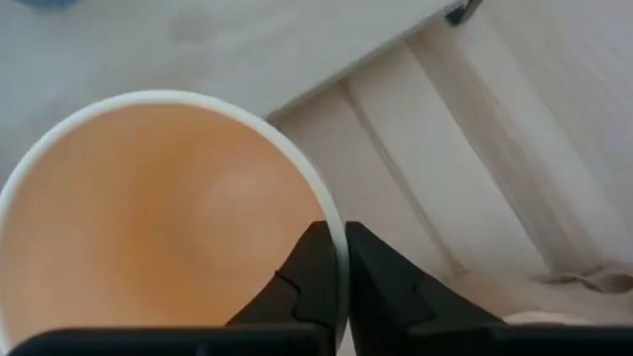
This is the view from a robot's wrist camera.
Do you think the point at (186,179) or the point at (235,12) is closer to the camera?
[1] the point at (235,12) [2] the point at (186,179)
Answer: 2
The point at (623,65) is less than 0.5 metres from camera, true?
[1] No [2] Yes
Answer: 2
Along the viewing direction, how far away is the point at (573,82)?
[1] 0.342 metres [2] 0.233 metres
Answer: 2
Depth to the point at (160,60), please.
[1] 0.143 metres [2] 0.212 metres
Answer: 2
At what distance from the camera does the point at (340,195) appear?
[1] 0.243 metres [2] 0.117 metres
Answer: 1
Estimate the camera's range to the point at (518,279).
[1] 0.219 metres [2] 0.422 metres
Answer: 1
